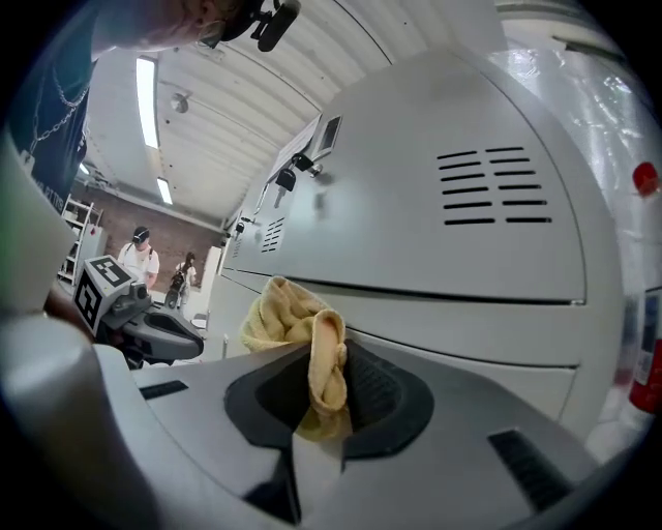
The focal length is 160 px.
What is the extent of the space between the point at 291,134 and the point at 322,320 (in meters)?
2.026

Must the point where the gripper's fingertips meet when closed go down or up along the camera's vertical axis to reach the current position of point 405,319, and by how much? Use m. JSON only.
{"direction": "up", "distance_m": 0.018}

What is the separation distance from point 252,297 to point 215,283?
0.440 meters

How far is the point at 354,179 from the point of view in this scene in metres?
0.144

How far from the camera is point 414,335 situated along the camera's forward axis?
82 mm

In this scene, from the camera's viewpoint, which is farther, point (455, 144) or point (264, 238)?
point (264, 238)

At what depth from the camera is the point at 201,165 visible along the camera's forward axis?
1.882 metres

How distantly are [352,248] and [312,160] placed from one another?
0.556ft

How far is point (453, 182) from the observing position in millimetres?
82

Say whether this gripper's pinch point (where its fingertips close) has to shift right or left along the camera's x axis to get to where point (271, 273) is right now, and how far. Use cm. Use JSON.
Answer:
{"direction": "left", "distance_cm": 8.8}

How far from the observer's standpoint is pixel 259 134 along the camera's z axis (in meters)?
1.407

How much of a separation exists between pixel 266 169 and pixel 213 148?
213.2cm

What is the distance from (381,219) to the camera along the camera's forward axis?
0.372ft

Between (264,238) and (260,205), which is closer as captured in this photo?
(264,238)

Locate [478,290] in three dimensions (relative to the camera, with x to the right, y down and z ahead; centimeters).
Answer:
(7.6, 1.4, 6.4)

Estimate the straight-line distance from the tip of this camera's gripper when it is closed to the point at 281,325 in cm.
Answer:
3.6

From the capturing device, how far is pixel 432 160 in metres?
0.094

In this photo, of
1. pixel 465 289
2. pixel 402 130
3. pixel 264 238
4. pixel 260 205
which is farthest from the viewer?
pixel 260 205

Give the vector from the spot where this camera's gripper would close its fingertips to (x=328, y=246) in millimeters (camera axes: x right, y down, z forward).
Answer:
(3, -68, 36)

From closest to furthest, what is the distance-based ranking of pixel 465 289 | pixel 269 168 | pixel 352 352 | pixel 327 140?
pixel 465 289 → pixel 352 352 → pixel 327 140 → pixel 269 168

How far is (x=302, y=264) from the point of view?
0.528 ft

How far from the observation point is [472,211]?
0.072 metres

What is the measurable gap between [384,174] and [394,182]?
16 mm

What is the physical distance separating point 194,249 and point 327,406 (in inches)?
219.21

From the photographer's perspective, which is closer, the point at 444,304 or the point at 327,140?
the point at 444,304

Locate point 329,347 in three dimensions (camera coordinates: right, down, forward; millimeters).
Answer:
(-2, 55, 96)

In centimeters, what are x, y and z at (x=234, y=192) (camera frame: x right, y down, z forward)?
(-201.9, -146.1, 272.9)
